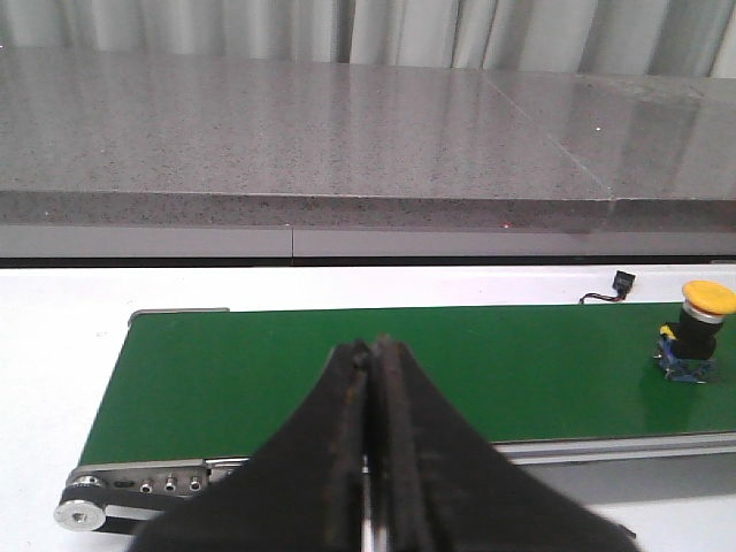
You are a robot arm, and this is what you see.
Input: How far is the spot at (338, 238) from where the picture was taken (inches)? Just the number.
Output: 26.0
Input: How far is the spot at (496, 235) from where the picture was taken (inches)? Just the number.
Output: 26.9
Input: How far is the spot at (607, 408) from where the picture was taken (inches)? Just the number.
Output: 15.9
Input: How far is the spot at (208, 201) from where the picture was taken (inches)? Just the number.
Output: 24.0
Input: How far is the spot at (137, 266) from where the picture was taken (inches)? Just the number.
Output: 25.5
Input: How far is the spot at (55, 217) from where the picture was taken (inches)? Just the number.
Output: 23.7
